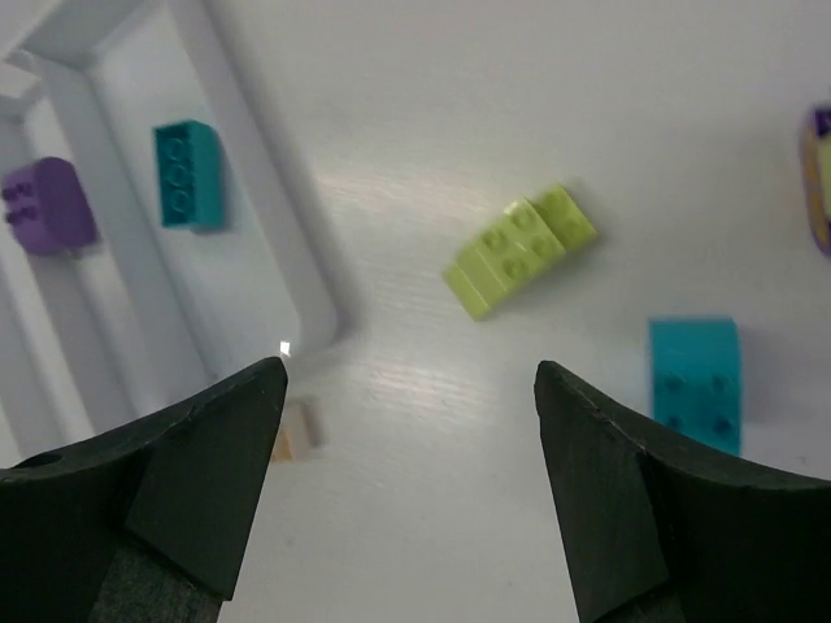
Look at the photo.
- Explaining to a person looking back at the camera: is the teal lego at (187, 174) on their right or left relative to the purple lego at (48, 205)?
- Left.
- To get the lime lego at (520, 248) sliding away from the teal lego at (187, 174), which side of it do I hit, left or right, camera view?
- Left.
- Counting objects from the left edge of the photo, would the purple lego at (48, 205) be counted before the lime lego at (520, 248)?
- Yes.
